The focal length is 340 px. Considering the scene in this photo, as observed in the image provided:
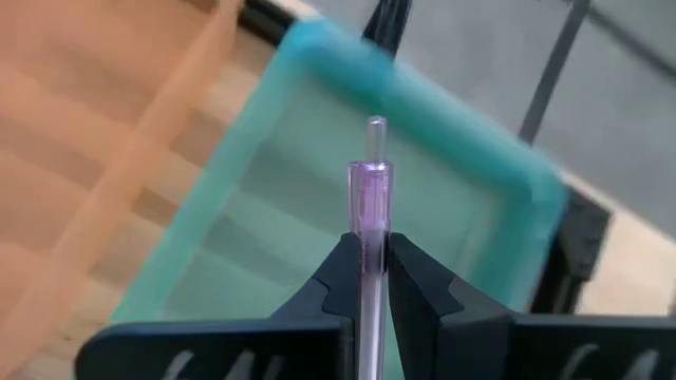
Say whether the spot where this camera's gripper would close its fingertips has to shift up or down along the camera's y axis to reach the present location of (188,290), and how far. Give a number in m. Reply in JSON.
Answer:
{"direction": "down", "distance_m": 0.044}

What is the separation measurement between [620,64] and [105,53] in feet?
5.932

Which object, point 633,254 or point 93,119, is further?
point 633,254

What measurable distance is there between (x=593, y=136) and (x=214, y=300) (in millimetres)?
1555

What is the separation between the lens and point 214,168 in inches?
8.80

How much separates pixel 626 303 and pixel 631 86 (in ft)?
5.082

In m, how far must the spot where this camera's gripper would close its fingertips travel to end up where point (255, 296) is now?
0.141

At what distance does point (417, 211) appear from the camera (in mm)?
255

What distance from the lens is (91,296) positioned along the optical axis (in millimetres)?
199

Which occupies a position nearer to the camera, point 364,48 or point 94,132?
point 364,48

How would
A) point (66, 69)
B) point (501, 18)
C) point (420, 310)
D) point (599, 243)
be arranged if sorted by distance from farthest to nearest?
point (501, 18) > point (599, 243) > point (66, 69) > point (420, 310)

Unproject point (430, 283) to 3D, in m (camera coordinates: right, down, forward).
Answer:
(0.018, 0.019, 0.072)

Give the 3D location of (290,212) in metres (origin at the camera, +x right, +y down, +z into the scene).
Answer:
(-0.037, 0.015, 0.233)

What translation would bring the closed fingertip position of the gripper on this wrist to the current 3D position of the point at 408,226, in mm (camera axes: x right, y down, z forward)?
(36, 8, 143)

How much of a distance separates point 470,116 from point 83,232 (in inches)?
9.62

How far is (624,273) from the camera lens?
0.296 meters

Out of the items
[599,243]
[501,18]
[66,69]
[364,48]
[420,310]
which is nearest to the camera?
[420,310]

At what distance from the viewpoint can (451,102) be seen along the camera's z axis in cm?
21.0

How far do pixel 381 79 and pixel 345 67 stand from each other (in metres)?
0.023

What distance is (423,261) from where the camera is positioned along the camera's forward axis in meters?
0.084

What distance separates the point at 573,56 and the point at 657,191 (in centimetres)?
64.8

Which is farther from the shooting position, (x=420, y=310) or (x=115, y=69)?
(x=115, y=69)

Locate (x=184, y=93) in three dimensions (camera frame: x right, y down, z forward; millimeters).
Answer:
(-106, -64, 223)

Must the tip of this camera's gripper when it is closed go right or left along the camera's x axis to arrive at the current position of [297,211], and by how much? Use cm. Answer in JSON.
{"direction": "left", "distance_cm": 4.3}

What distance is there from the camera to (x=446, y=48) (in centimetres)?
122.5

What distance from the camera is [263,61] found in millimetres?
238

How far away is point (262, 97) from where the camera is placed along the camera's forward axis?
200mm
